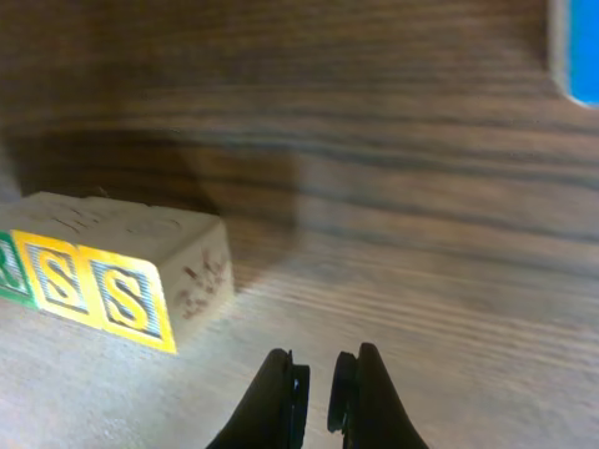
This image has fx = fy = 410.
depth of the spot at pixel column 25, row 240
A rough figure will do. 5 in
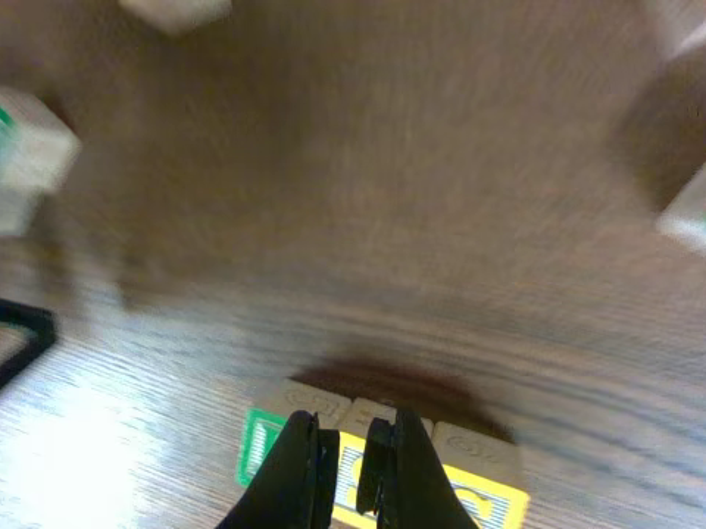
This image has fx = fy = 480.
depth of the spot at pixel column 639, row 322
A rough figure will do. 6 in
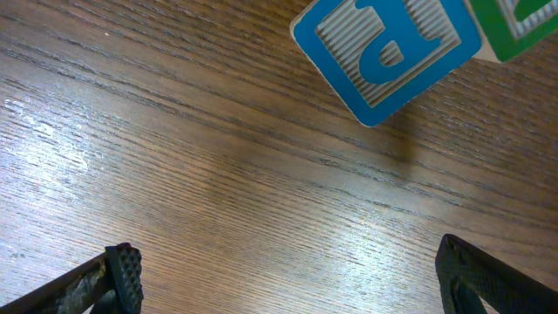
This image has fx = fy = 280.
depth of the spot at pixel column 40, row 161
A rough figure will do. 4 in
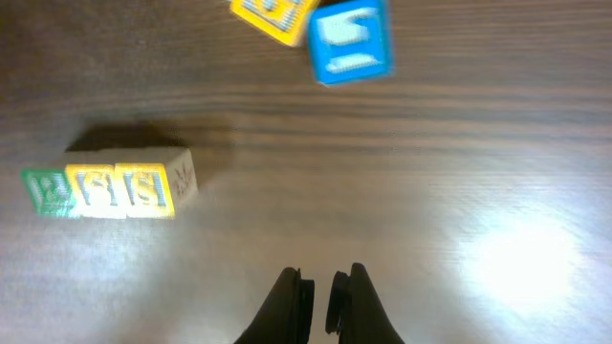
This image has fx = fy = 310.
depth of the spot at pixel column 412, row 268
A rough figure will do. 8 in
